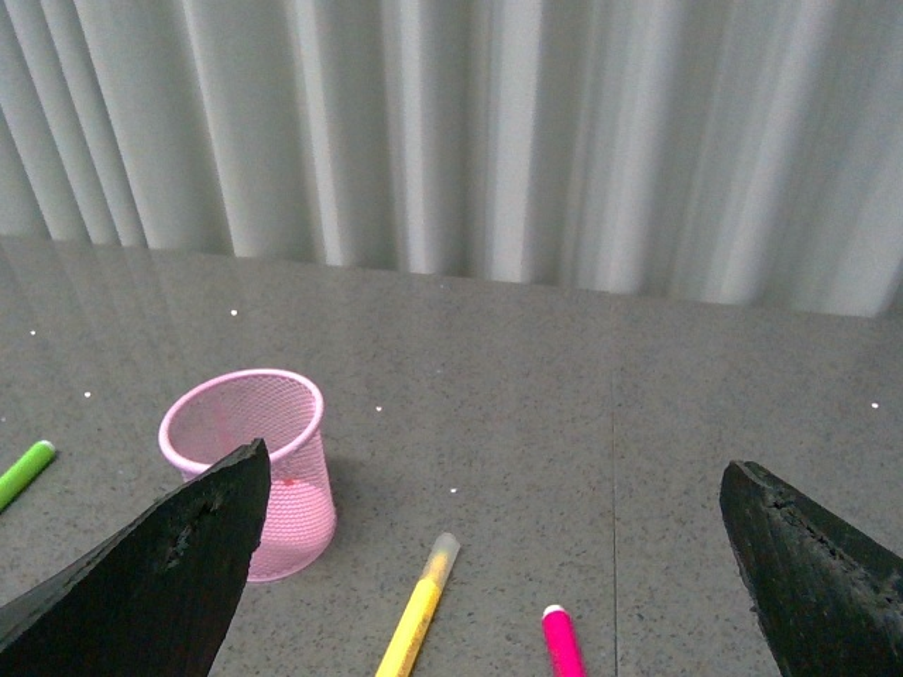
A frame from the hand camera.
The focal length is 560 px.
In the pointing direction, the distance still to close between the jaws and the pink cup located at <299, 525> is 155 mm.
From the hand's current position, the pink cup located at <299, 525> is to the left.
The forward distance from the fingertips along the tool axis to the pink pen located at <563, 642> is 98 mm.
Compared with the fingertips, the pink pen located at <563, 642> sits off to the side by 50 mm to the right.
